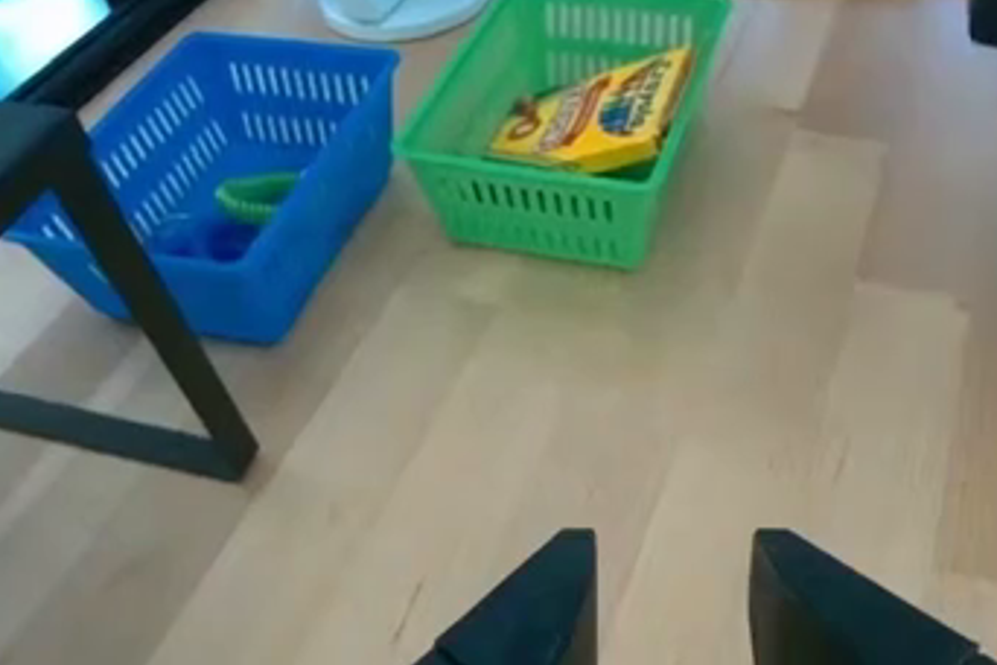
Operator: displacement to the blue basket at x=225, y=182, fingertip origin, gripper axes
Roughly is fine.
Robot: In the tool frame, the blue basket at x=225, y=182 is offset from the fingertips by 17 centimetres to the left, 1 centimetre up and 33 centimetres forward.
